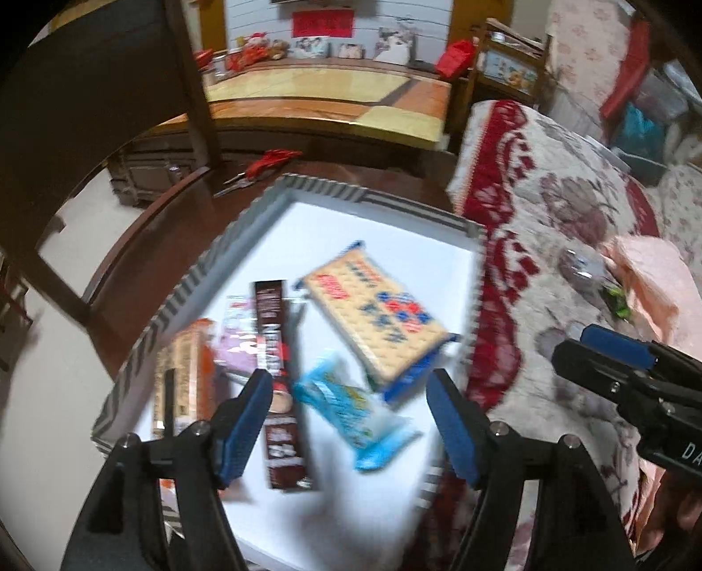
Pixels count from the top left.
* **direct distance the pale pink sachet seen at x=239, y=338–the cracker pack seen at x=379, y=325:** 4 in
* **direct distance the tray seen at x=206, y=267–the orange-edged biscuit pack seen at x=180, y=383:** 4 in
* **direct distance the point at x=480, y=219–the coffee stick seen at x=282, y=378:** 12 in
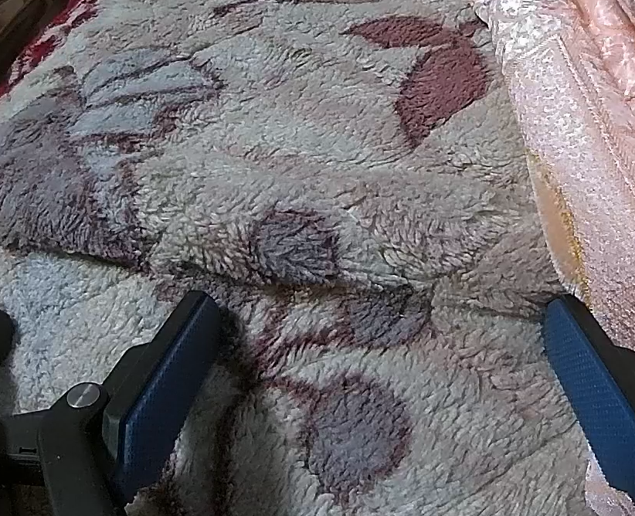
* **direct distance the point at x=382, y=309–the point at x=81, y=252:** 4 in
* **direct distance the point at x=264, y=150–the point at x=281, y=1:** 4 in
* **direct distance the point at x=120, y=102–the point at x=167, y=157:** 2 in
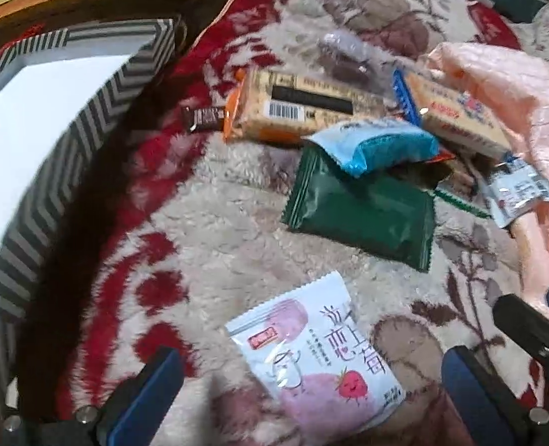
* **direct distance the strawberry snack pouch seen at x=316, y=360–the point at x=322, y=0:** 18 in
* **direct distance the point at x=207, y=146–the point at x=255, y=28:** 9 in
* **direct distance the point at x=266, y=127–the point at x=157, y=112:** 4 in
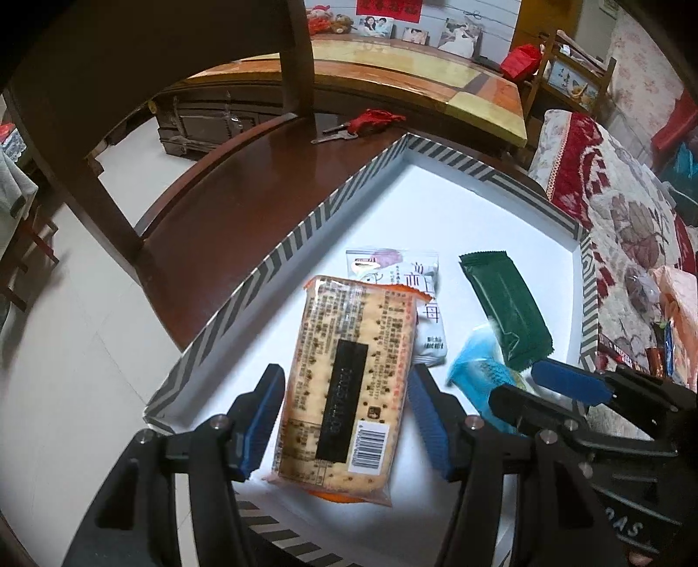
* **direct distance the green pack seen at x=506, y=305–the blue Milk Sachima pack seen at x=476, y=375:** 3 in
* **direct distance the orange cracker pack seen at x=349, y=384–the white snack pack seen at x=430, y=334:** 2 in
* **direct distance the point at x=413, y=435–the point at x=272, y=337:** 4 in
